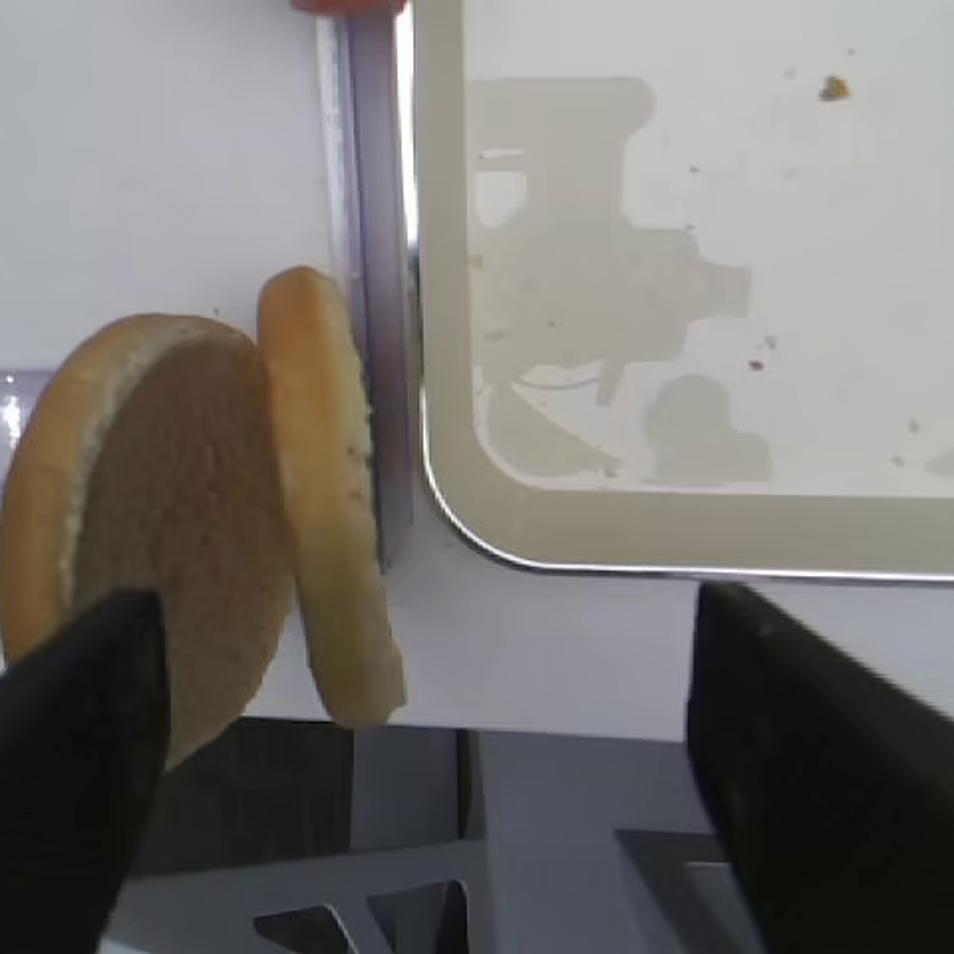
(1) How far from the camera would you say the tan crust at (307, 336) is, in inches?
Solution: 6.6 in or so.
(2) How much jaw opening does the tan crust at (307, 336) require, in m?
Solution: 0.014 m or so.
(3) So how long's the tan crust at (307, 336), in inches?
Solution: 3.3 in or so.
